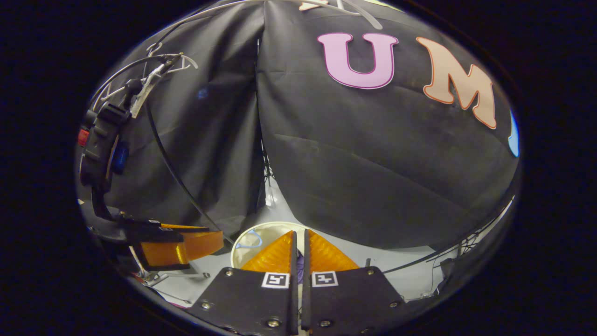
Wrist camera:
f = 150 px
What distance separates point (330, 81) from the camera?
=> 44.4 centimetres.
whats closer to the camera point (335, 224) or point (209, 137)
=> Point (209, 137).
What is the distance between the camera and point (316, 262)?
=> 8.0 centimetres.
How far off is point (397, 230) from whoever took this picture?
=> 61.3 centimetres.
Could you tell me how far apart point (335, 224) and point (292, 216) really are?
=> 38.0 centimetres.
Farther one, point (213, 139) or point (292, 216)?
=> Point (292, 216).
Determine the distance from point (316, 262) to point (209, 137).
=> 72.0 centimetres.
